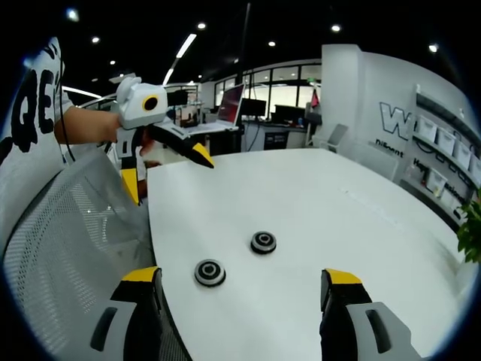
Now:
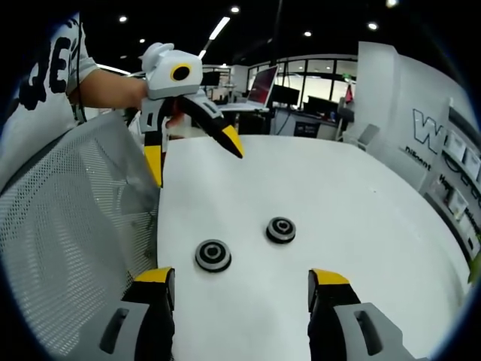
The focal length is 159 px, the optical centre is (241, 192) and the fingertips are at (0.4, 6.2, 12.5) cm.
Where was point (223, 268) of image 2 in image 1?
[219, 282]
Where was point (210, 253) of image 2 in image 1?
[207, 271]
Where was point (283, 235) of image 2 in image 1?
[266, 246]
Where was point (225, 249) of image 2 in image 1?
[220, 266]
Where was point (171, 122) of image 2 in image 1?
[144, 149]
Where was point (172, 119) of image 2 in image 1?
[144, 147]
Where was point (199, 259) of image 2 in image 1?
[198, 277]
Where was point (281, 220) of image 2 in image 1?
[262, 234]
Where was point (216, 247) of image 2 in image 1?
[212, 265]
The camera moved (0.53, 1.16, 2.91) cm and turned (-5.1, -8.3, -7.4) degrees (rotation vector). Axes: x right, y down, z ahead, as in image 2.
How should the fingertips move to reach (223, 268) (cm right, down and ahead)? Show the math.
Same point in image 1: (219, 282)
Lens distortion: too large to triangulate
Estimated depth ≈ 17.0 cm
Right of the camera ≈ -2.2 cm
Down from the camera ≈ 8.8 cm
Offset = (right, down, depth) − fingertips = (-2.2, 8.8, 17.0) − (0.4, 6.2, 12.5) = (-2.6, 2.6, 4.5) cm
Would closing now pinch that exact spot? no
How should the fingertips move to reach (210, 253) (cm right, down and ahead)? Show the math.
Same point in image 1: (207, 271)
Lens distortion: too large to triangulate
Estimated depth ≈ 17.5 cm
Right of the camera ≈ -3.7 cm
Down from the camera ≈ 7.2 cm
Offset = (right, down, depth) − fingertips = (-3.7, 7.2, 17.5) − (0.4, 6.2, 12.5) = (-4.1, 1.0, 5.0) cm
Would closing now pinch that exact spot? no
